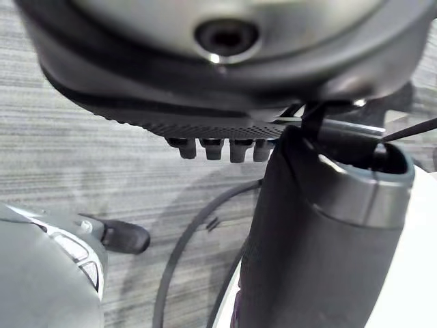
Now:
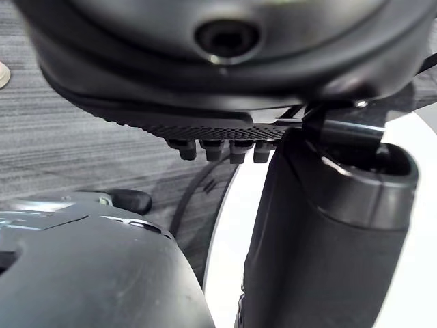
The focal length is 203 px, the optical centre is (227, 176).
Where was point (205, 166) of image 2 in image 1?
[211, 202]
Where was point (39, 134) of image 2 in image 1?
[47, 157]
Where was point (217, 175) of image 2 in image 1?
[222, 213]
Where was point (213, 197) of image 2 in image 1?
[215, 237]
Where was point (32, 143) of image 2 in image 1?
[38, 165]
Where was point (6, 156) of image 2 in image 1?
[10, 176]
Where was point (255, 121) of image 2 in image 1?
on the gripper
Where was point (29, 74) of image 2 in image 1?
[46, 94]
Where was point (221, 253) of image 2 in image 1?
out of view
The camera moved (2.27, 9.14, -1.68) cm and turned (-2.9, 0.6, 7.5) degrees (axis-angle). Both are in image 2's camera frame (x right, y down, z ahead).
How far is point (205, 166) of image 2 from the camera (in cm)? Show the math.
In image 1: (211, 202)
Lens distortion: small
With the camera's turn undone = (211, 202) rotated by (2.9, -0.6, -7.5) degrees = (212, 194)
Shift in y = 194 - 166 = 28 px
Pixels from centre = 194 - 176 = 18 px
Depth = (focal length * move down - pixels from centre * move ahead) / shift = (203 * 9.14 - 18 * (-1.68)) / 28 = (1855.42 - (-30.24)) / 28 = 1885.66 / 28 = 67.3 cm
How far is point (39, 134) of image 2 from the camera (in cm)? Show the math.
In image 1: (47, 157)
Lens distortion: small
With the camera's turn undone = (47, 157) rotated by (2.9, -0.6, -7.5) degrees = (41, 171)
Shift in y = 171 - 134 = 37 px
Pixels from centre = 171 - 176 = -5 px
Depth = (focal length * move down - pixels from centre * move ahead) / shift = (203 * 9.14 - (-5) * (-1.68)) / 37 = (1855.42 - 8.4) / 37 = 1847.02 / 37 = 49.9 cm
